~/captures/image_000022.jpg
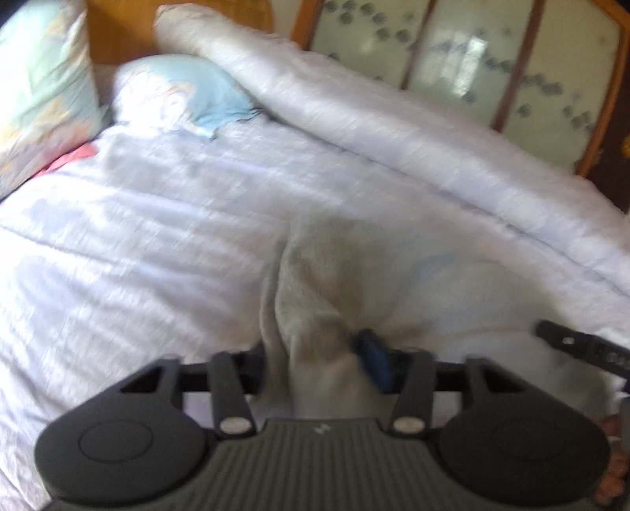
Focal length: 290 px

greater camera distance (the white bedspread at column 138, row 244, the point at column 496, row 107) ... point at column 496, row 107
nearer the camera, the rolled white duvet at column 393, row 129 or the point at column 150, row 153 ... point at column 150, row 153
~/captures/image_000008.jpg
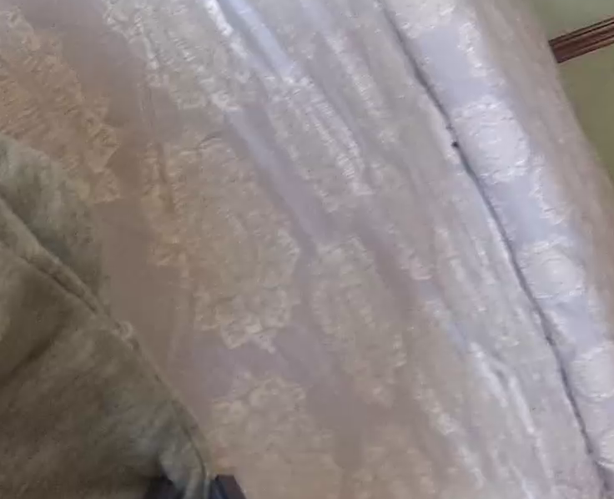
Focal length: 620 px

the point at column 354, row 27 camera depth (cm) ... 53.3
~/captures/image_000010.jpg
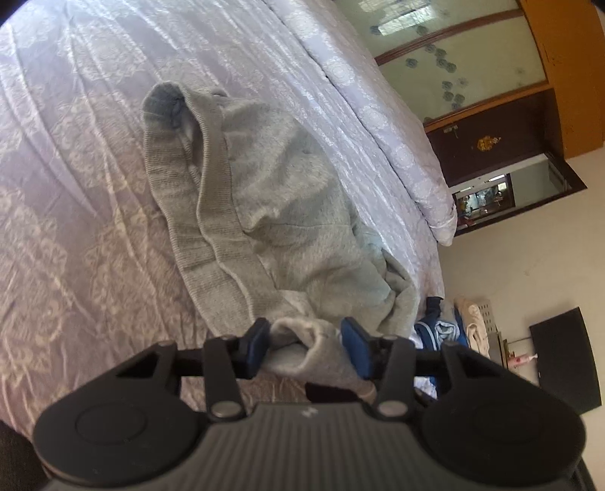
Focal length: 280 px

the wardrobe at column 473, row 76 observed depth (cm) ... 159.6
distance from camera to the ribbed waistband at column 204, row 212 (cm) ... 19.5
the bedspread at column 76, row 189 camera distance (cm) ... 13.1
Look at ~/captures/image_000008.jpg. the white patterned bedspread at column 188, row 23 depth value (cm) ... 30.9
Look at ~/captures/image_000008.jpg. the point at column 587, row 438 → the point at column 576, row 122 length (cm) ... 65.7
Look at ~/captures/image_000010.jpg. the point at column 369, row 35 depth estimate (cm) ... 155.9
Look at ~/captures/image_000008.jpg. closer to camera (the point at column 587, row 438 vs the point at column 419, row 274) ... point at column 419, row 274
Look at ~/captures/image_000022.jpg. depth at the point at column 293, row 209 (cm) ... 30.1
